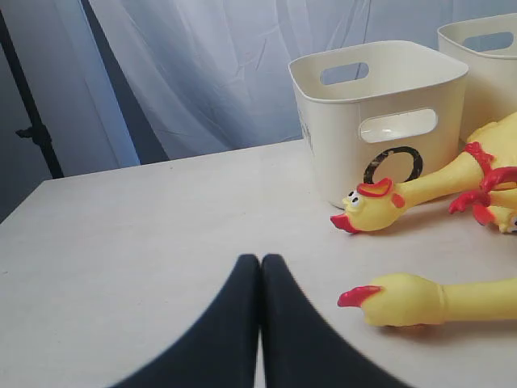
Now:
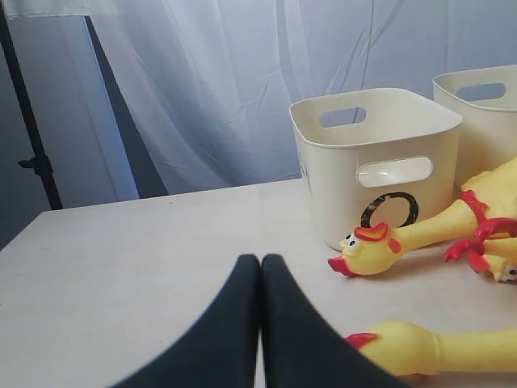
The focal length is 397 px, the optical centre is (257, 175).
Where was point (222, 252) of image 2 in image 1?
[225, 214]
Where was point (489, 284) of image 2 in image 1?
[494, 236]
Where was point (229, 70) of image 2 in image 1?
[225, 28]
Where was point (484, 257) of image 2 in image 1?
[489, 209]
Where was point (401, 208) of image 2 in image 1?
[404, 163]
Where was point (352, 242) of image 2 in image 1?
[355, 199]
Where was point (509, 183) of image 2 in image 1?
[516, 133]
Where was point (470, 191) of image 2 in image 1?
[476, 143]
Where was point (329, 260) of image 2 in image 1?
[332, 218]
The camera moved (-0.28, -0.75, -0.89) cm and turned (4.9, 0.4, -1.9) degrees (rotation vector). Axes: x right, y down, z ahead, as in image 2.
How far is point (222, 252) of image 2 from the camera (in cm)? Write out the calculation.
Same point in image 1: (225, 214)
Lens distortion: small
With the camera's turn undone = (225, 214) rotated by (-4.9, -0.4, 1.9) degrees = (220, 248)
Shift in y = 248 − 252 = -4 px, too small to triangulate
Depth by eye ≈ 52.5 cm
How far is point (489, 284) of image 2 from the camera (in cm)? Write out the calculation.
Same point in image 1: (494, 236)
Lens distortion: small
With the camera's turn undone = (494, 236) rotated by (-4.9, -0.4, 1.9) degrees = (492, 279)
Shift in y = 279 − 284 = -5 px, too small to triangulate
Depth by eye ≈ 40.4 cm
